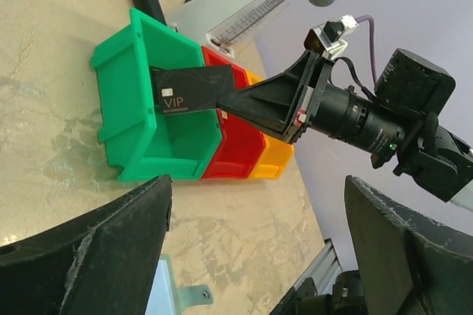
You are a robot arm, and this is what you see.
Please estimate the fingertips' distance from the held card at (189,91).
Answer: Approximately 239 mm.
